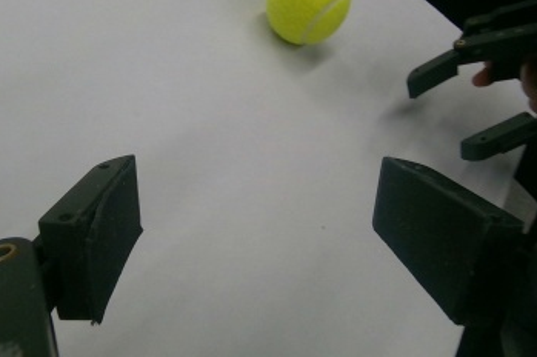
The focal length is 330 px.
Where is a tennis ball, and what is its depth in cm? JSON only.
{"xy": [305, 10], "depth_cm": 24.3}
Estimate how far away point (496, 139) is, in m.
0.208
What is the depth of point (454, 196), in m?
0.075
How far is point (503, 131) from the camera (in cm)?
20.6
